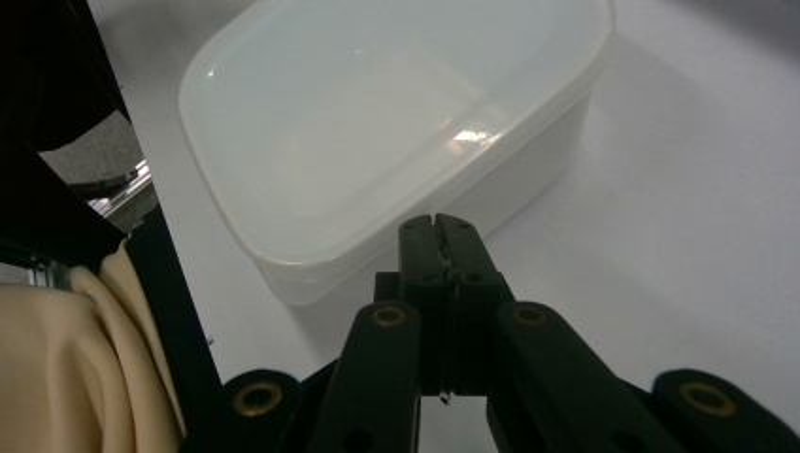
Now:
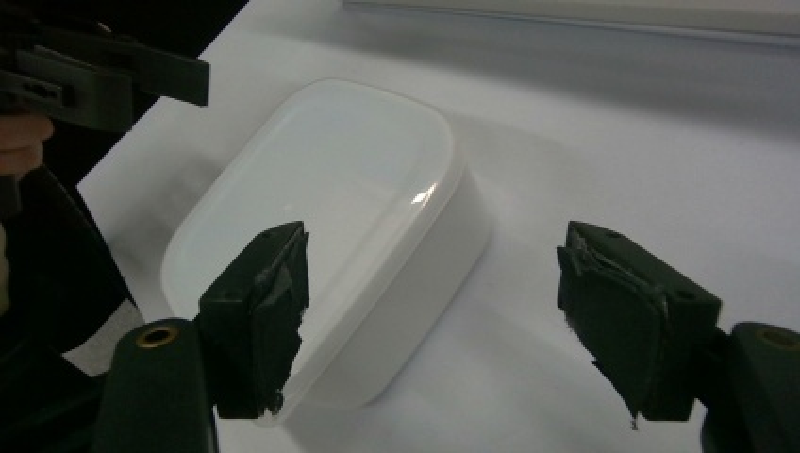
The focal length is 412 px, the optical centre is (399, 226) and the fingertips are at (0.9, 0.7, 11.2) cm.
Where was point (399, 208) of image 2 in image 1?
[486, 114]
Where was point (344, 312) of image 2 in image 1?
[397, 215]
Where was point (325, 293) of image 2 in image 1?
[371, 188]
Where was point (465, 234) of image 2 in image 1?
[549, 157]
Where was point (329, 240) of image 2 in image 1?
[389, 124]
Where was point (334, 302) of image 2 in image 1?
[384, 202]
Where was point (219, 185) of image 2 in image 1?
[268, 3]
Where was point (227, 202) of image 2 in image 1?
[274, 31]
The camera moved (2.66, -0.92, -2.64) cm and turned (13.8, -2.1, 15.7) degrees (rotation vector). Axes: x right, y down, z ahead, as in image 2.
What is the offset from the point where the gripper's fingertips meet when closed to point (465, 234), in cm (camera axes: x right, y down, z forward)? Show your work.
In image 1: (549, 157)
Lens distortion: small
With the camera's turn undone = (549, 157) rotated by (-13.8, 2.1, -15.7) degrees = (552, 216)
Disparity in x = 552 - 465 = 87 px
Pixels from centre = 552 - 399 = 153 px
Depth = (focal length * move right - pixels from centre * move ahead) / disparity = (412 * 2.66 - 153 * (-2.64)) / 87 = (1095.92 - (-403.92)) / 87 = 1499.84 / 87 = 17.2 cm
Right of the camera = (x - centre x) * depth / focal length = (465 - 399) * 17.2 / 412 = 2.8 cm
Down from the camera = (y - centre y) * depth / focal length = (234 - 226) * 17.2 / 412 = 0.3 cm
From the fingertips = (right, down, depth) - fingertips = (2.8, 0.3, 17.2) - (0.9, 0.7, 11.2) = (1.9, -0.4, 6.0) cm
Is that point where the fingertips would close? no
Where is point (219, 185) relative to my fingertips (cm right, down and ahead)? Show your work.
In image 1: (268, 3)
Lens distortion: small
With the camera's turn undone = (268, 3) rotated by (-13.8, 2.1, -15.7) degrees = (257, 156)
Disparity in x = 257 - 219 = 38 px
Pixels from centre = 257 - 399 = -142 px
Depth = (focal length * move right - pixels from centre * move ahead) / disparity = (412 * 2.66 - (-142) * (-2.64)) / 38 = (1095.92 - 374.88) / 38 = 721.04 / 38 = 19.0 cm
Right of the camera = (x - centre x) * depth / focal length = (219 - 399) * 19.0 / 412 = -8.3 cm
Down from the camera = (y - centre y) * depth / focal length = (185 - 226) * 19.0 / 412 = -1.9 cm
From the fingertips = (right, down, depth) - fingertips = (-8.3, -1.9, 19.0) - (0.9, 0.7, 11.2) = (-9.2, -2.6, 7.8) cm
Is that point where the fingertips would close? no
